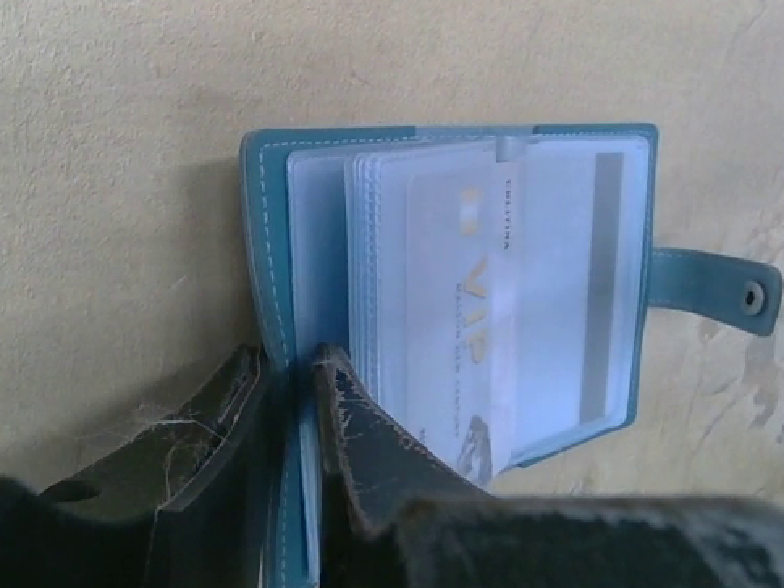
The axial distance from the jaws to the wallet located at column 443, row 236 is 3.0 centimetres.
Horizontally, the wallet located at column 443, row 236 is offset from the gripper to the right.
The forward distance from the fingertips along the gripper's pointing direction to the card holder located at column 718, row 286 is 5.5 centimetres.
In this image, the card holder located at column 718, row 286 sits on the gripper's right.
